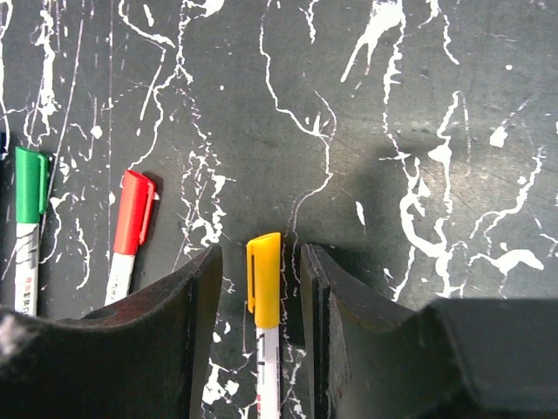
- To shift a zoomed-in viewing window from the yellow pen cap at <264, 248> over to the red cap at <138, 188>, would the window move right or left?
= left
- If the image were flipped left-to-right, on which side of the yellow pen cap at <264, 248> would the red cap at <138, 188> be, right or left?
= right
